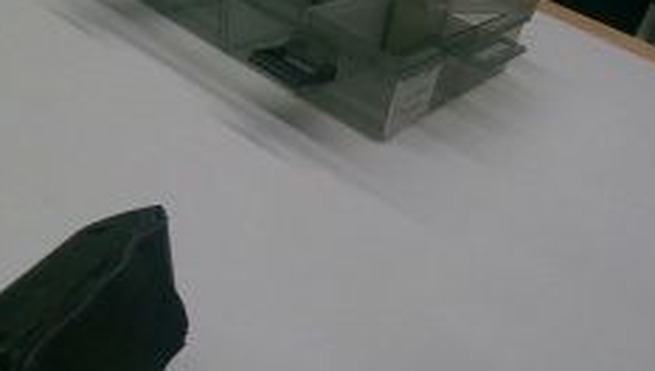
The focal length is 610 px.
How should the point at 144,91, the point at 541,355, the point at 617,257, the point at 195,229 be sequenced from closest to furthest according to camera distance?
the point at 541,355
the point at 195,229
the point at 617,257
the point at 144,91

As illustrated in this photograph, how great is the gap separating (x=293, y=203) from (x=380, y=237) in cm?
3.4

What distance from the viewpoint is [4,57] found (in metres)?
0.269

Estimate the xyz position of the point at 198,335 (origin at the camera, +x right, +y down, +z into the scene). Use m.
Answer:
(-0.036, 0.042, 0.175)

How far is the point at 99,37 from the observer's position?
11.63 inches

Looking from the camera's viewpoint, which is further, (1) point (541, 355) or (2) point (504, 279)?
(2) point (504, 279)

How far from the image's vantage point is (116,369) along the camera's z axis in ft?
0.253

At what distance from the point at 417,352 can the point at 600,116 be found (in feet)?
0.676

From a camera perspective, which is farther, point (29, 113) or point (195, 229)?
point (29, 113)

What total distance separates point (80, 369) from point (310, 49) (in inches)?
8.00

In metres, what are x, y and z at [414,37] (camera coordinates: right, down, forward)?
(0.043, -0.072, 0.296)

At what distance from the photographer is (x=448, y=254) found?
0.712 feet

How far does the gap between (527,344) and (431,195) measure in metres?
0.074

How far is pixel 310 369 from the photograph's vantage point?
172 mm

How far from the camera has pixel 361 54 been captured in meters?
0.243

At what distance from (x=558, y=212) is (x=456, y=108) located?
0.262ft

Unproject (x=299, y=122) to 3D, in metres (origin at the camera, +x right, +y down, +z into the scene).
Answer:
(-0.011, -0.027, 0.268)

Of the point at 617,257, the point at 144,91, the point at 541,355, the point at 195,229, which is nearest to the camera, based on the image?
the point at 541,355

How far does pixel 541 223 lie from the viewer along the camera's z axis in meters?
0.239

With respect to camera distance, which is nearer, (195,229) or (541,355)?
(541,355)

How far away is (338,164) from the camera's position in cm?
24.8

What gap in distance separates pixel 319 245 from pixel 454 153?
0.294 feet

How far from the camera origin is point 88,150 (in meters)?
0.232
